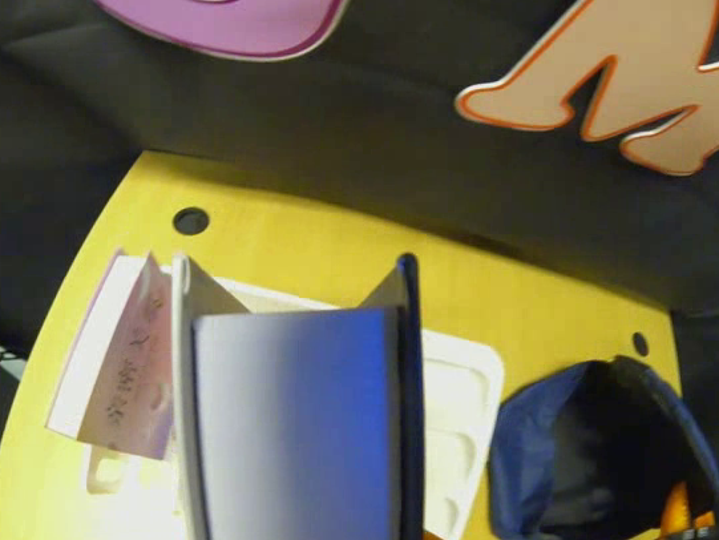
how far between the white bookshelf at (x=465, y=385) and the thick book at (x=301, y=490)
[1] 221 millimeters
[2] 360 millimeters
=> [2]
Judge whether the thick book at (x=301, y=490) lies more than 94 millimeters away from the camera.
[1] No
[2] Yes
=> [1]
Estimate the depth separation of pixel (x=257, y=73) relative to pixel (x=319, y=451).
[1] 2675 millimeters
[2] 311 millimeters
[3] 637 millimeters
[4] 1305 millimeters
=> [2]
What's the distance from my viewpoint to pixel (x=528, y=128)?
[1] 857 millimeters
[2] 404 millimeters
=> [2]
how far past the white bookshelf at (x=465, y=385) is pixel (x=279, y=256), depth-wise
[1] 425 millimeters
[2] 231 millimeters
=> [2]
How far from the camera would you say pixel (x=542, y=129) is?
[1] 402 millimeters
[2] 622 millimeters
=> [1]
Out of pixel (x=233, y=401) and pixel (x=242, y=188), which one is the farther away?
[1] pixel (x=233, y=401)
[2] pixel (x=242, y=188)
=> [2]
